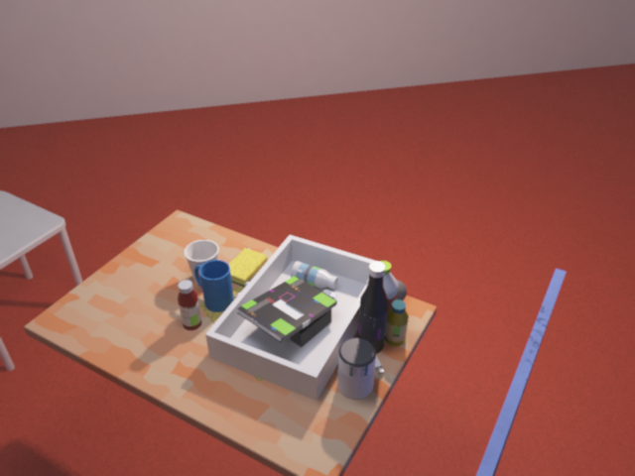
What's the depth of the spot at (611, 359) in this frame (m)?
2.31 m
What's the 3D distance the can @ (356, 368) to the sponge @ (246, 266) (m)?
0.47 m
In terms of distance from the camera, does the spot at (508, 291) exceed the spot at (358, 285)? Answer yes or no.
yes
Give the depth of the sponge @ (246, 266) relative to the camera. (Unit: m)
1.49 m
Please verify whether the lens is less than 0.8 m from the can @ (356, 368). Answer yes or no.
no
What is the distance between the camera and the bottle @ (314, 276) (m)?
1.44 m
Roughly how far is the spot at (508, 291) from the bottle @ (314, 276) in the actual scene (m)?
1.46 m
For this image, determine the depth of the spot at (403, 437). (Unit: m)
2.04 m
